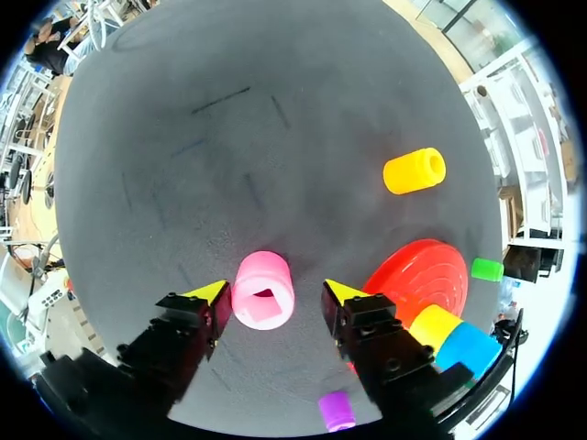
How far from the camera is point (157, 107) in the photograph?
0.14 m

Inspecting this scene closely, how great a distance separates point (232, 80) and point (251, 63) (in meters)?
0.03

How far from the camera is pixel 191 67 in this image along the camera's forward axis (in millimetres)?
139

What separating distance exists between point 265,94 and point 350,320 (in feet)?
0.56

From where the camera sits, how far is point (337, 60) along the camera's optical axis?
0.14 m

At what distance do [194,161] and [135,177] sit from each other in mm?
66

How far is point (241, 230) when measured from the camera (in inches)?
5.62

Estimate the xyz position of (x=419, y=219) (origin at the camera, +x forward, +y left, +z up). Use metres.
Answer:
(0.149, -0.127, -0.005)

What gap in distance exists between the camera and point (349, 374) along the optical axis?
0.15 meters

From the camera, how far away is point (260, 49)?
14.1 centimetres

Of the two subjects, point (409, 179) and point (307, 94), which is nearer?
point (409, 179)

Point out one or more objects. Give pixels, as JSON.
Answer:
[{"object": "yellow cylinder", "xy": [433, 326]}, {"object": "blue cylinder", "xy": [468, 348]}]

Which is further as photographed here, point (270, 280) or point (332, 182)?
point (332, 182)

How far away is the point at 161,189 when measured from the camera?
0.14 m

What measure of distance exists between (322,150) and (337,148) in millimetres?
13

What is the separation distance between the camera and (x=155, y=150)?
139 millimetres

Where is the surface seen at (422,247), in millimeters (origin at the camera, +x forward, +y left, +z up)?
(134, -120, -29)
